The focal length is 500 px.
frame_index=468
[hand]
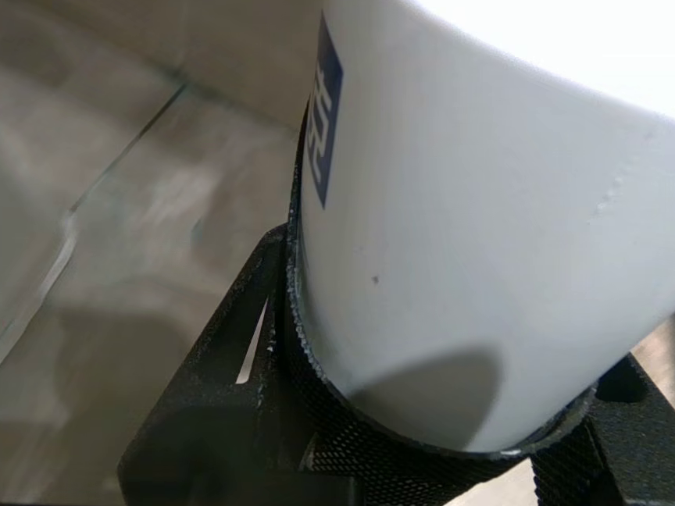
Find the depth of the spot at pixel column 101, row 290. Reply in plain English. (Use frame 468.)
Looking through the camera, the spot at pixel column 101, row 290 is about 28.4 centimeters away.
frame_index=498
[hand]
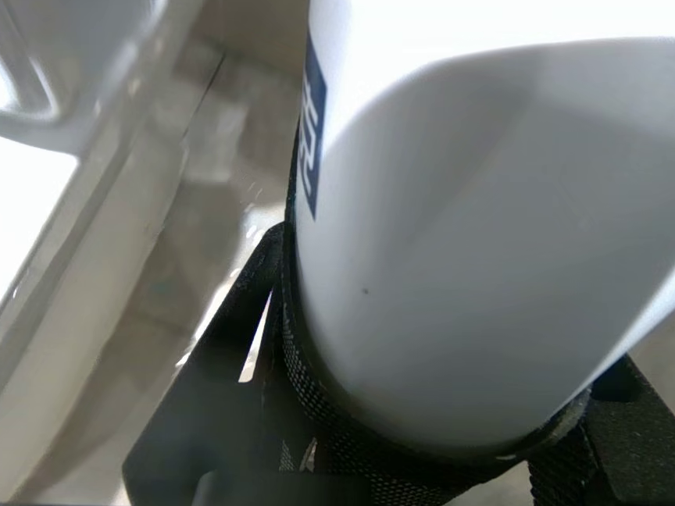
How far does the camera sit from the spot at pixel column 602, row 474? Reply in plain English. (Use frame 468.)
The scene depth at the spot at pixel column 602, row 474 is 7.1 centimeters.
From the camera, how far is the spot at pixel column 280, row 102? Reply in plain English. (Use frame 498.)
The spot at pixel column 280, row 102 is at a depth of 73.3 centimeters.
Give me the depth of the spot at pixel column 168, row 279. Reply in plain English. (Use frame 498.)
The picture puts the spot at pixel column 168, row 279 at a depth of 60.1 centimeters.
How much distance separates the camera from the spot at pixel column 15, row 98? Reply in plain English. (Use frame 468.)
Seen from the camera, the spot at pixel column 15, row 98 lies at a depth of 35.4 centimeters.
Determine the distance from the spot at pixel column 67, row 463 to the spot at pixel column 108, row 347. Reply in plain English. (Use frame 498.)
As the crow flies, the spot at pixel column 67, row 463 to the spot at pixel column 108, row 347 is 12.6 centimeters.
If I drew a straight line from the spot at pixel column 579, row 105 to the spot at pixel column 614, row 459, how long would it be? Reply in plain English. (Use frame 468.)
The real-world distance between the spot at pixel column 579, row 105 and the spot at pixel column 614, row 459 is approximately 5.8 centimeters.
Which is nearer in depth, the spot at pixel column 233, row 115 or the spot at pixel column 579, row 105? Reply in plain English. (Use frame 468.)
Comparing the spot at pixel column 233, row 115 and the spot at pixel column 579, row 105, the smaller distance from the camera belongs to the spot at pixel column 579, row 105.
